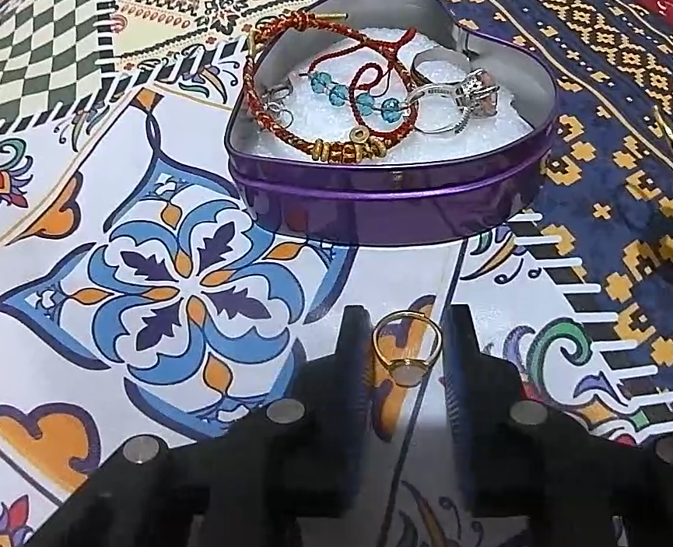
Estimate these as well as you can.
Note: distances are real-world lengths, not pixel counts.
1. Quick check: how far is the point at [110, 392] from the point at [312, 141]? Roughly is fine.
Approximately 88 millimetres
2. Quick check: how far is the point at [113, 257] from the point at [604, 345]? Roughly is fine.
Approximately 149 millimetres
3. Quick check: how far is the point at [113, 412] from the point at [145, 390]? Roughly is fine.
Approximately 11 millimetres
4. Say the depth of the point at [312, 141]. Roughly is fine.
Approximately 134 millimetres
